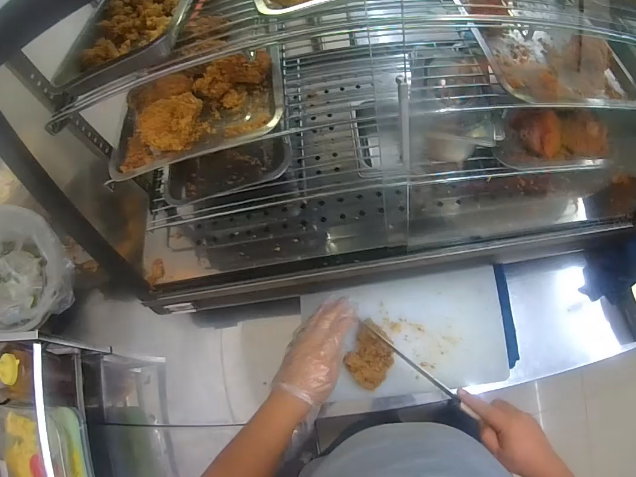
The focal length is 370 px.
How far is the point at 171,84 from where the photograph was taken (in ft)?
1.548

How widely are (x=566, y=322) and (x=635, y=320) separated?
0.501ft

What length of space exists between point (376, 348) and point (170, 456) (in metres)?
0.670

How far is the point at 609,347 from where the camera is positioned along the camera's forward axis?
1.703ft

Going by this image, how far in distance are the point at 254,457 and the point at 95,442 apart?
526mm

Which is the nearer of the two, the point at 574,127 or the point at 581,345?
the point at 574,127

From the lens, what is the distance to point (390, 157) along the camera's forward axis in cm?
58.9

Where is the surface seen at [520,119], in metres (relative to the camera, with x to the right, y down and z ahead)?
(0.323, -0.202, 0.515)

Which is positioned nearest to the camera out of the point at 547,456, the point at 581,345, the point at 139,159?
the point at 547,456

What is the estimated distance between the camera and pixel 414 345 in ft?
1.938

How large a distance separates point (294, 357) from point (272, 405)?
78 mm

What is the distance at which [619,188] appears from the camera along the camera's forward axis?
19.67 inches

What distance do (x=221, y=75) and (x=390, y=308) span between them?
0.460 m

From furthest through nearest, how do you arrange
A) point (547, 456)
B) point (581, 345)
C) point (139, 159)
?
point (581, 345) > point (139, 159) > point (547, 456)

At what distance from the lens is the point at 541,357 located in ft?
1.824

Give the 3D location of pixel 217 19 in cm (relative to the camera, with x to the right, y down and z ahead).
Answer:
(-12.7, -26.6, 38.1)

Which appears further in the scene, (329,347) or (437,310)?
(437,310)

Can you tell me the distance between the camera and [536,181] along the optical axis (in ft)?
1.752

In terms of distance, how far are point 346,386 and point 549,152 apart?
505 millimetres

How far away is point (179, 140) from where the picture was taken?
1.467 feet

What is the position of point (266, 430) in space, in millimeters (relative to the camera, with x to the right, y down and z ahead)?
(-71, 241, 422)

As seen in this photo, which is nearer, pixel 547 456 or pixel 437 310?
pixel 547 456

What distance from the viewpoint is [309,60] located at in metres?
0.678
